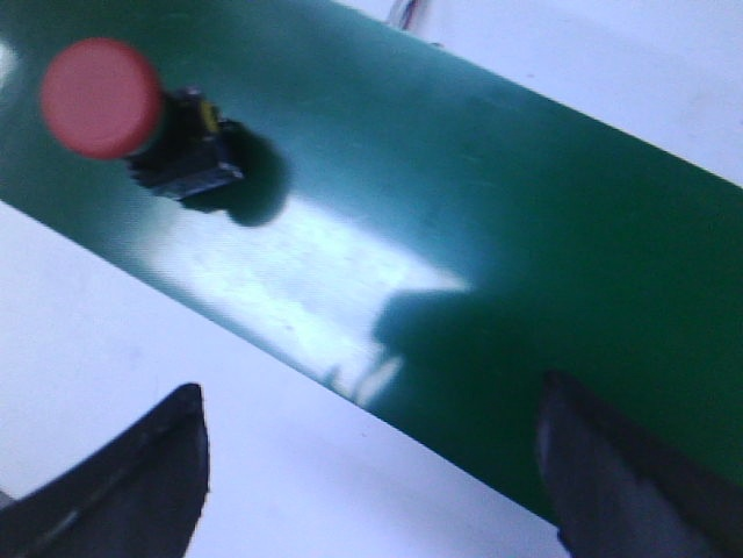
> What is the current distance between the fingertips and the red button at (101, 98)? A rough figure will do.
11cm
